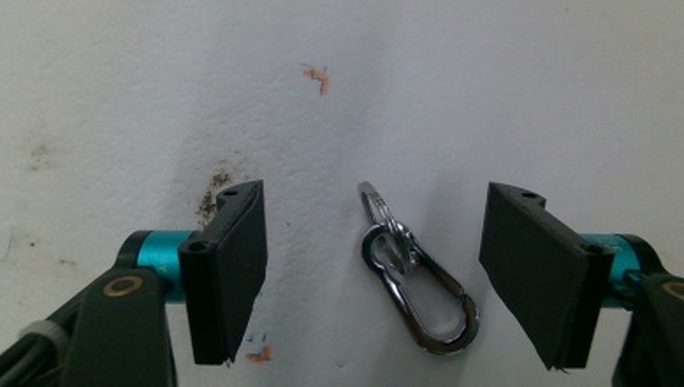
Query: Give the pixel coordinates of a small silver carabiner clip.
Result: (414, 277)
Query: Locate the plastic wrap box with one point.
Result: Not visible.
